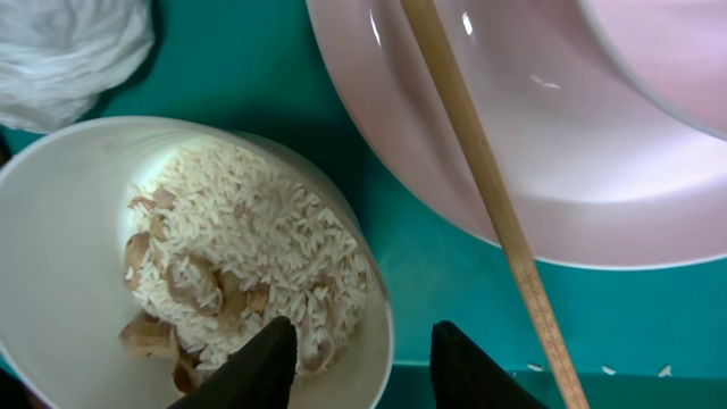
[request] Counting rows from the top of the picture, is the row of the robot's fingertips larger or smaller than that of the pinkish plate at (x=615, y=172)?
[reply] The row number is larger for the robot's fingertips.
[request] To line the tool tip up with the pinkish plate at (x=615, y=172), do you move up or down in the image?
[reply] I'd say up.
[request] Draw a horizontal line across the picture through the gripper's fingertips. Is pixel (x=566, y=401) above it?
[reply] No.
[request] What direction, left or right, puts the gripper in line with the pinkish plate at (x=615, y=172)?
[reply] Right, that's it.
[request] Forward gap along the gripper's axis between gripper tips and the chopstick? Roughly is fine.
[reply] 2 cm along the approach axis.
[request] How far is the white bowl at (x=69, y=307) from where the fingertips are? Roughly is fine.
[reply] Something like 10 cm.
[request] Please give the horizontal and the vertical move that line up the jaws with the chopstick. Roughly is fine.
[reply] 4 cm right and 3 cm up in the gripper's own frame.
